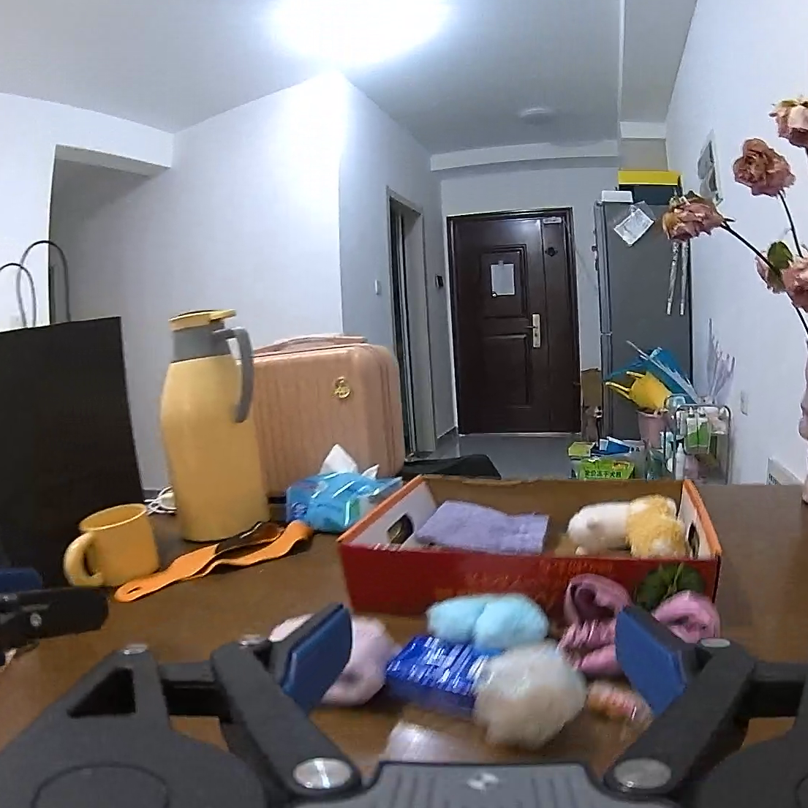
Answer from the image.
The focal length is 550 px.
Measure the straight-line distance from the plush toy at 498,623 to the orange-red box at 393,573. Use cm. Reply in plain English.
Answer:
From the plush toy at 498,623 to the orange-red box at 393,573 it is 12.7 cm.
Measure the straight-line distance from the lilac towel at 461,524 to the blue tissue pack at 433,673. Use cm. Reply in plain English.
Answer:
From the lilac towel at 461,524 to the blue tissue pack at 433,673 it is 27.4 cm.
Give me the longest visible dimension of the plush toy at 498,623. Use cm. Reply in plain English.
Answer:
Tip to tip, the plush toy at 498,623 measures about 8.9 cm.
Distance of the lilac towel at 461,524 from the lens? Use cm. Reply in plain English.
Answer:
The range from the camera to the lilac towel at 461,524 is 61.3 cm.
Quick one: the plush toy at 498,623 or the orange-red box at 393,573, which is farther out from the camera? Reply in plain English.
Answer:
Out of the orange-red box at 393,573 and the plush toy at 498,623, the one further from the camera is the orange-red box.
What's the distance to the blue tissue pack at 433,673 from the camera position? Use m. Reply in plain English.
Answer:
Relative to the camera, the blue tissue pack at 433,673 sits at a depth of 0.352 m.
